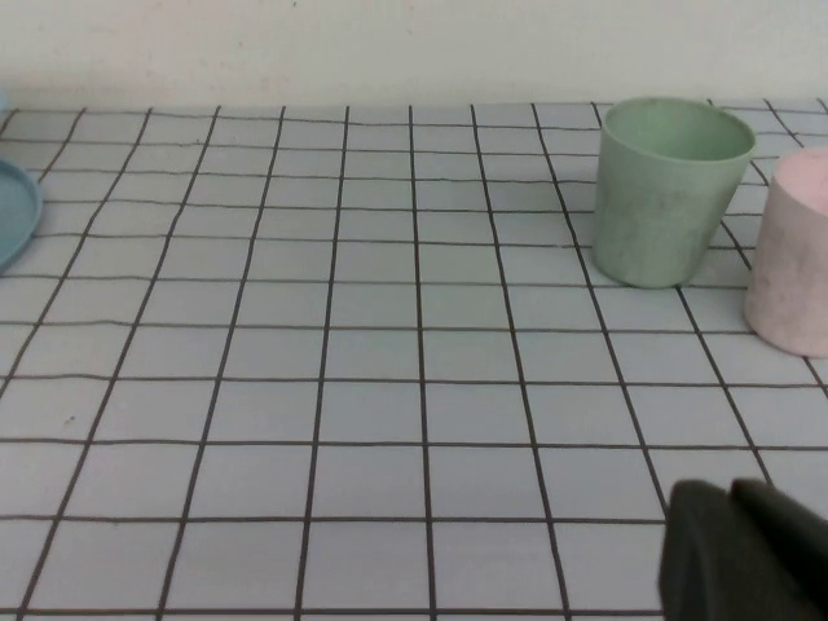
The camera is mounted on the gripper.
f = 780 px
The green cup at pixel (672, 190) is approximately 0.06 m in width.
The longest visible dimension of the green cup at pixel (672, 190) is 0.10 m.
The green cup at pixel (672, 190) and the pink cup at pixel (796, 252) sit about 0.06 m from each other.
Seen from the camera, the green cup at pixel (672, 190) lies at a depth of 0.36 m.
